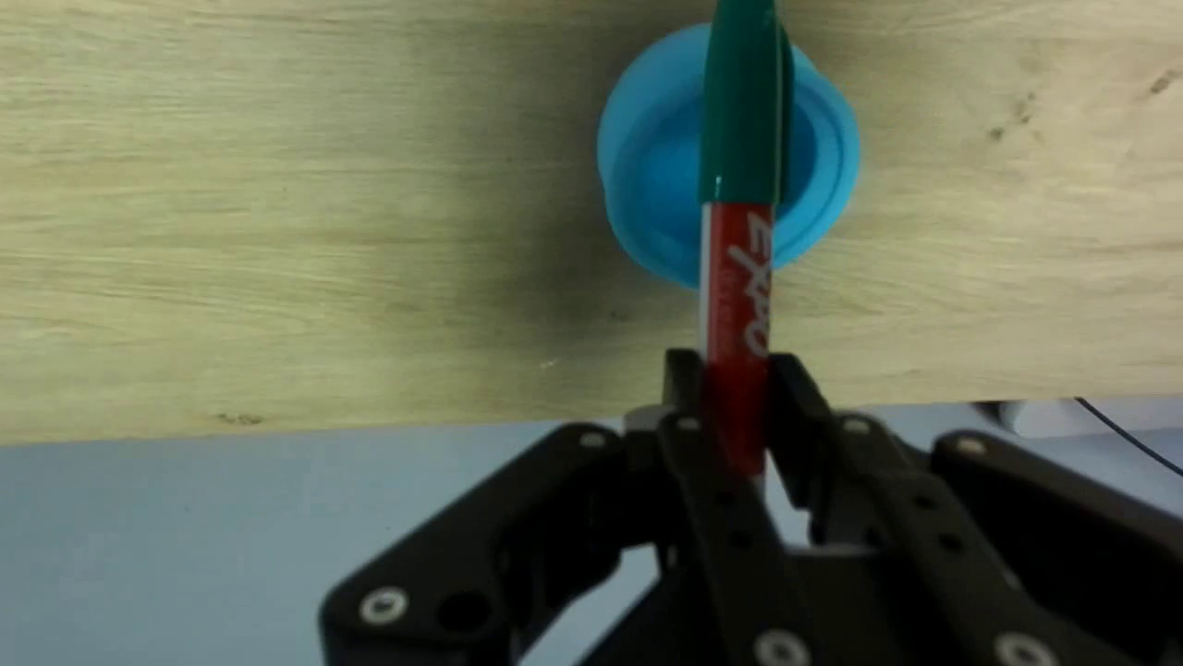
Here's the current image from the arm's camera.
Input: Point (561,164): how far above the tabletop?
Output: 0.0 inches
